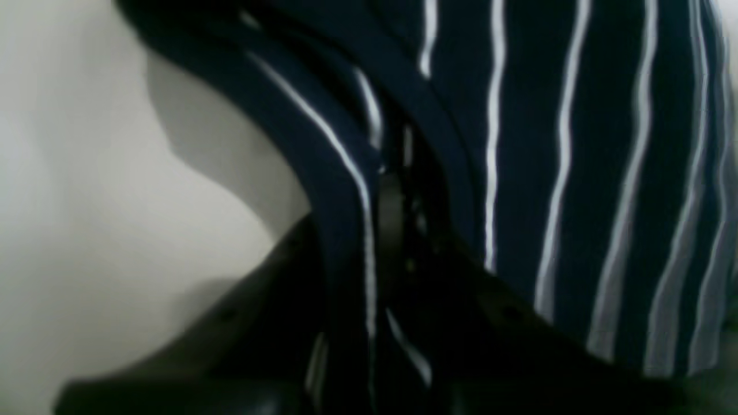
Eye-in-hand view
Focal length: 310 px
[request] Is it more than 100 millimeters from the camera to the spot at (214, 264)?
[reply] yes
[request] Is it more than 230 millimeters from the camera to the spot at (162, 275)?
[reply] no
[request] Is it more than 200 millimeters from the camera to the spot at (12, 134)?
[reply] no
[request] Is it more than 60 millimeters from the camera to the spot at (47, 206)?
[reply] yes
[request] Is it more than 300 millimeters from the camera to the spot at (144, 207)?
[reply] no
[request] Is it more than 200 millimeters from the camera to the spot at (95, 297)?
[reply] no
